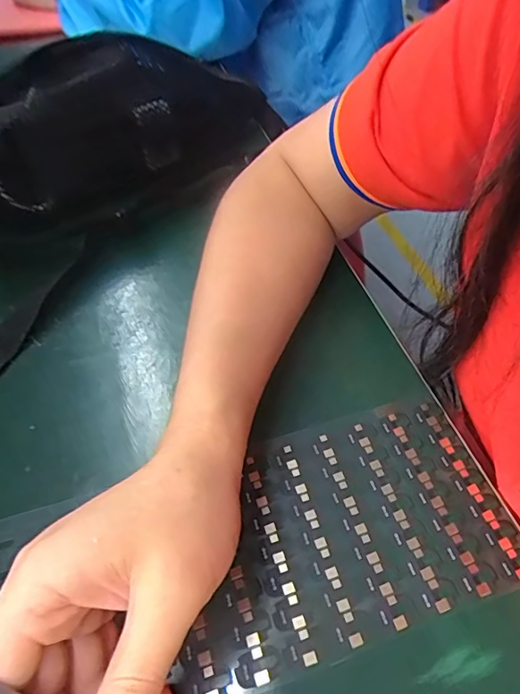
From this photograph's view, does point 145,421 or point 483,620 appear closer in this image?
point 483,620

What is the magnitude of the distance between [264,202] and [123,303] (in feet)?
0.39

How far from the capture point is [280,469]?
0.26m

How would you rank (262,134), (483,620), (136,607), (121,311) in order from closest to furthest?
1. (136,607)
2. (483,620)
3. (121,311)
4. (262,134)

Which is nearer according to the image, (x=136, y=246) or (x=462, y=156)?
(x=462, y=156)

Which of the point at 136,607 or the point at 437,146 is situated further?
the point at 437,146

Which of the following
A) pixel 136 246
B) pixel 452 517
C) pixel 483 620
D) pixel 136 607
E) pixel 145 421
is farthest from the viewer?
pixel 136 246

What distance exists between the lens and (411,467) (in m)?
0.26

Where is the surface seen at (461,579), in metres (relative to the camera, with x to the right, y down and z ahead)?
(0.092, 0.107, 0.215)

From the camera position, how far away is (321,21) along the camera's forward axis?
0.69 metres

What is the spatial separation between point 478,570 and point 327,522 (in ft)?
0.24

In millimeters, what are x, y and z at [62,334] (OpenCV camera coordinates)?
(-126, -6, 342)

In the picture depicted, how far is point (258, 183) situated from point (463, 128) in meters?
0.13

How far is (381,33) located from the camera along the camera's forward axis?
2.359 ft

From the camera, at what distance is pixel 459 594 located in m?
0.21

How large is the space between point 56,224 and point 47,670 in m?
0.31

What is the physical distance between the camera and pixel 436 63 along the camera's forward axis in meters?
0.23

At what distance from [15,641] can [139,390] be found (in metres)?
0.16

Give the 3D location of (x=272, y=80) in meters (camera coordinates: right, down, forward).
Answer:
(0.021, -0.359, 0.707)

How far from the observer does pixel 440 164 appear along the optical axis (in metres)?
0.25

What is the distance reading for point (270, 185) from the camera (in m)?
0.32

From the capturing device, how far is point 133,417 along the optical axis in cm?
29.2

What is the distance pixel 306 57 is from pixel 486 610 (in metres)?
0.73
